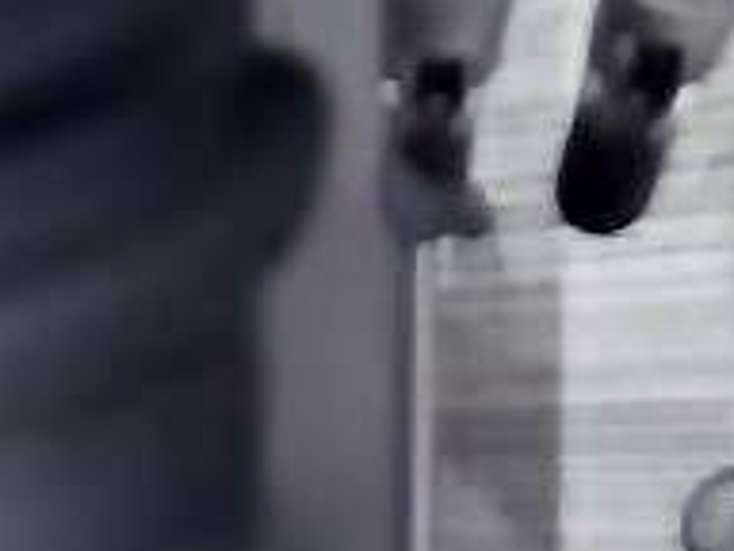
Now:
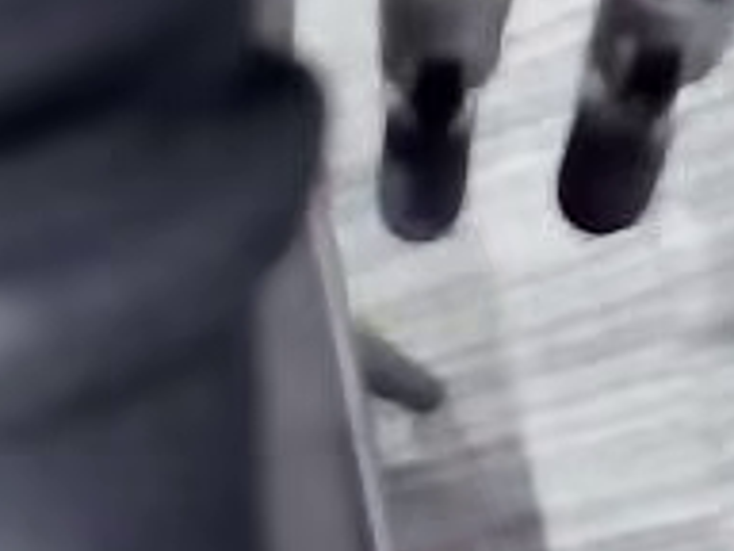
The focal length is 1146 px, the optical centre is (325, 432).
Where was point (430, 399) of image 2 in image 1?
[476, 227]
